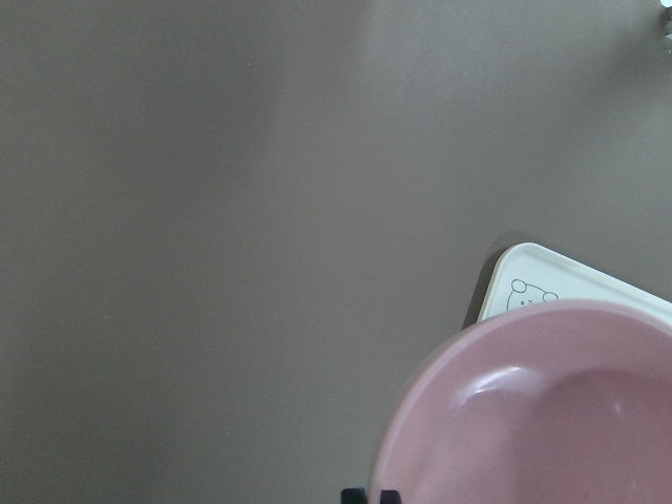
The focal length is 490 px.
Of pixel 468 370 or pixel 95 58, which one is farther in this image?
pixel 95 58

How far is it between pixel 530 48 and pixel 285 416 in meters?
0.401

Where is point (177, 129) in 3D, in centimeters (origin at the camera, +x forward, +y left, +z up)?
(35.9, 11.6, 9.2)

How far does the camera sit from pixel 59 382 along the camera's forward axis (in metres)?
0.343

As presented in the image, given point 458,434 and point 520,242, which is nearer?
point 458,434

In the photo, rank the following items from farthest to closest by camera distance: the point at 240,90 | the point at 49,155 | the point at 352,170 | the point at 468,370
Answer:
the point at 352,170 > the point at 240,90 > the point at 49,155 > the point at 468,370

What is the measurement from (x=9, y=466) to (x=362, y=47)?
409mm

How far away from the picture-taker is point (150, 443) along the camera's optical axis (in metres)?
0.367

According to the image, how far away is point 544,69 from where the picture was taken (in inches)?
18.33

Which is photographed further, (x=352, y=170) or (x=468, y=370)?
(x=352, y=170)

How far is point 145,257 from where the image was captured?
0.357m

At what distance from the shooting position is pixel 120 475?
0.361 metres

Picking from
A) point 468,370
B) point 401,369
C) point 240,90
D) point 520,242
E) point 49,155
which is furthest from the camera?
point 520,242

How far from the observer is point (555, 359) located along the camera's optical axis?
19.8cm

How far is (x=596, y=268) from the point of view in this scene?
505 mm

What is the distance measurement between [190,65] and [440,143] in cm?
21.7

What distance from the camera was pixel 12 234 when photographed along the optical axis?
328 millimetres

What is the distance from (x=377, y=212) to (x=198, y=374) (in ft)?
0.639

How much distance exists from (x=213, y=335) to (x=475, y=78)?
1.046ft

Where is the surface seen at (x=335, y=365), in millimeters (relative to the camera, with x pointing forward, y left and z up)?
(414, 1, -94)

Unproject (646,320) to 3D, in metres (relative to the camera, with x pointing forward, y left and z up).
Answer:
(0.183, -0.116, -0.025)

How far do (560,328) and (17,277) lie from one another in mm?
335

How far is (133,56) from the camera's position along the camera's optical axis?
0.346m
